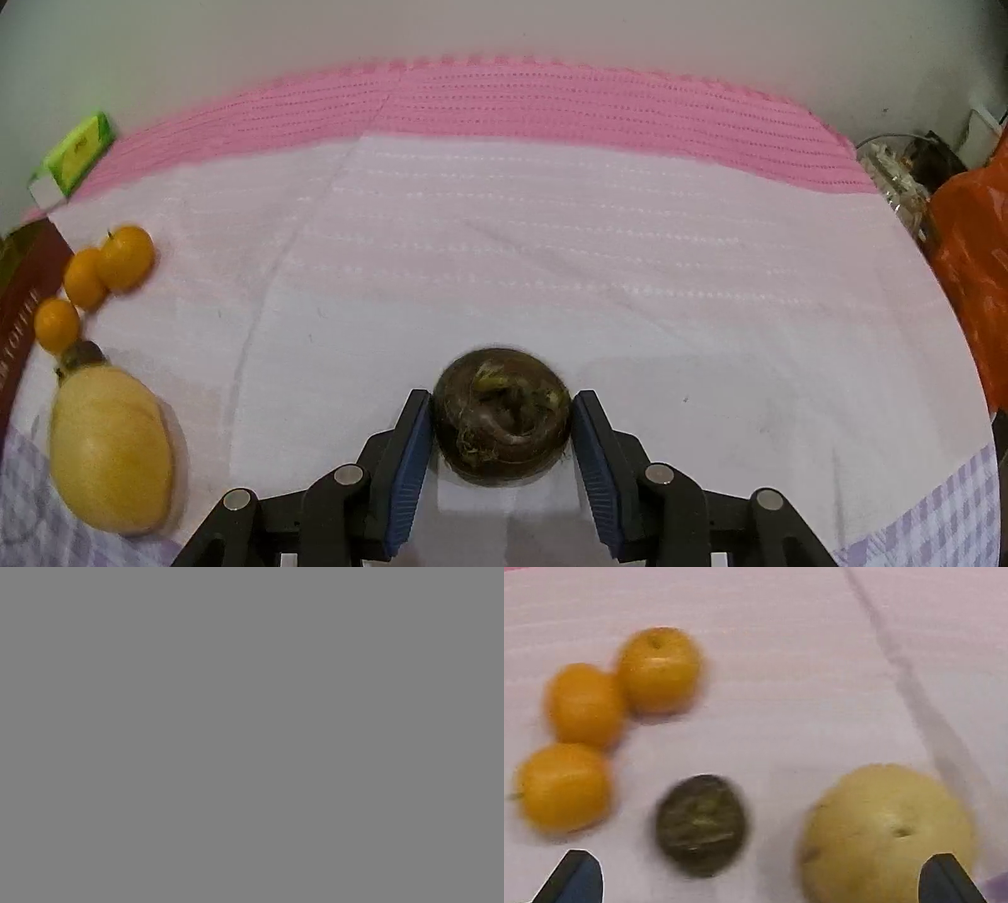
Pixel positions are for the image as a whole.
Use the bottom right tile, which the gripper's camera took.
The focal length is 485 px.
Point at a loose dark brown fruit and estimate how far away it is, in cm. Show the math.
Pixel: (701, 823)
Edge pixels: (663, 856), (740, 794)
Size in the image = sqrt((740 - 663)^2 + (856 - 794)^2) = 99 px
Real size: about 3.8 cm
Depth = focal length * real size / size in the image = 485 * 3.8 / 99 = 18.6 cm
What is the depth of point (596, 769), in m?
0.18
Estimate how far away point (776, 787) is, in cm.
21.2
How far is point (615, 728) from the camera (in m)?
0.20
